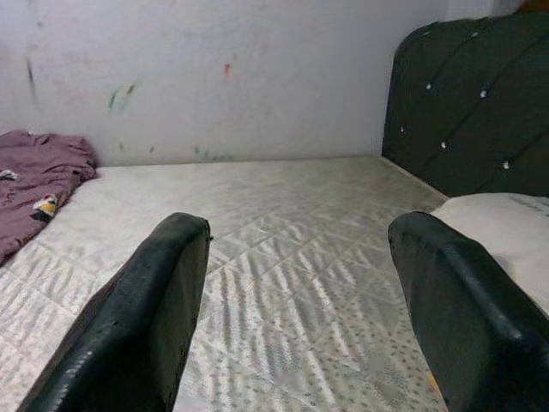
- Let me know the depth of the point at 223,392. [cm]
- 49.8 cm
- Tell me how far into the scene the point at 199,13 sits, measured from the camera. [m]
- 1.267 m
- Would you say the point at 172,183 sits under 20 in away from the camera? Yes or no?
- No
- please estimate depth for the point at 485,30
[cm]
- 102.0 cm
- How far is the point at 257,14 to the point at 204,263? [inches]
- 55.1 in
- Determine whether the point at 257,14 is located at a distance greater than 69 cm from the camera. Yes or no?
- Yes
